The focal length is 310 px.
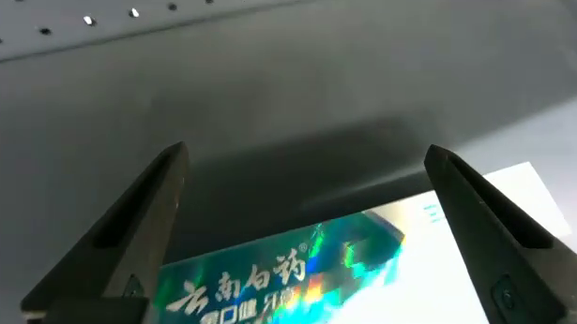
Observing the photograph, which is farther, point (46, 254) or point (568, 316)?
point (46, 254)

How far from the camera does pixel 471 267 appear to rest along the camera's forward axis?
9.8cm

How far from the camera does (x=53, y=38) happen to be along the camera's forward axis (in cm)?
20.0

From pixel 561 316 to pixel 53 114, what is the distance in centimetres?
24.5

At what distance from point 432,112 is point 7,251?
0.269m

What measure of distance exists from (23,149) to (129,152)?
0.195ft

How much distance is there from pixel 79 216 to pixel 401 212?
6.64 inches

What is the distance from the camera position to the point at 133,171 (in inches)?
7.12

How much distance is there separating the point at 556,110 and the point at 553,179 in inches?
2.46

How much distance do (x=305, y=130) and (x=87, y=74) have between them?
0.147 metres

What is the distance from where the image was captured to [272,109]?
0.675 ft

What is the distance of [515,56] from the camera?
255 millimetres

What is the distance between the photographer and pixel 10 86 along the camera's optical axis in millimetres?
191

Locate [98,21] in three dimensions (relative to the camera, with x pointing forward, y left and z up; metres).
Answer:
(0.201, 0.124, 0.092)

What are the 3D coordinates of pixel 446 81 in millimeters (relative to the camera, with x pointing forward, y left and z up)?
(234, -119, 61)

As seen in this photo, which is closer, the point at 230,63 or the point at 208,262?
the point at 208,262

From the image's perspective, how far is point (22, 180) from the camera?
0.567ft

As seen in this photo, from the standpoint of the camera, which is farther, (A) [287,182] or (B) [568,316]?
(A) [287,182]

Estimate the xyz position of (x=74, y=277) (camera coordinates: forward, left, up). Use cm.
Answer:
(7.0, 4.9, -2.7)

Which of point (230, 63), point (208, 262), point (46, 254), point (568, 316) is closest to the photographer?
point (568, 316)

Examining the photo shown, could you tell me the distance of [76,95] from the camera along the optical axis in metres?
0.195

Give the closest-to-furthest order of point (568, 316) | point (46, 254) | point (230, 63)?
1. point (568, 316)
2. point (46, 254)
3. point (230, 63)

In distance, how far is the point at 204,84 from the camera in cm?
20.7
